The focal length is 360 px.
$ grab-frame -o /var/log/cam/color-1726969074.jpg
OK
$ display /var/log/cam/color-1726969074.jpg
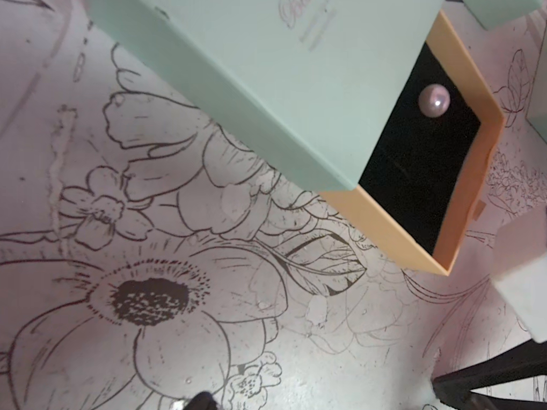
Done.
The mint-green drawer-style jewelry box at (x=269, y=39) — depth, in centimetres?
About 11.1 centimeters from the camera.
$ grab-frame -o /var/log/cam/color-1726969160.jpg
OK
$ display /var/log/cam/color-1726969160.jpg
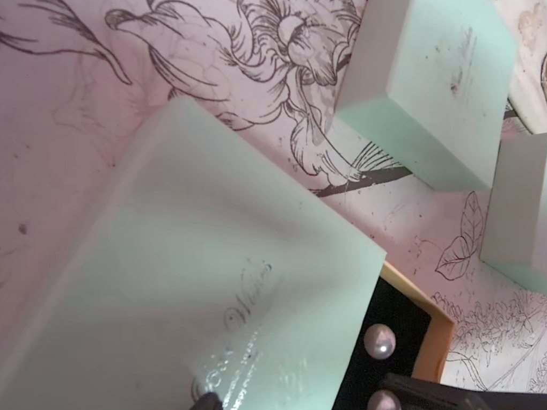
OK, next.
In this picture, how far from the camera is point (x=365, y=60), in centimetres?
Maybe 16.3 centimeters.
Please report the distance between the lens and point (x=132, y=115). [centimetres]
It's about 13.1 centimeters away.
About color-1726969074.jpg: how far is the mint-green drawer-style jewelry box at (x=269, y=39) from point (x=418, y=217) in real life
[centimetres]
I'd say 9.8 centimeters.
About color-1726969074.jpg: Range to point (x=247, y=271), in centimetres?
14.6 centimeters, roughly.
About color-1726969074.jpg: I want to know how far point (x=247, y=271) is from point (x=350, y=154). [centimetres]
Close to 5.9 centimeters.
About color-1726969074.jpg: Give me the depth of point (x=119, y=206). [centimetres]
12.9 centimeters, roughly.
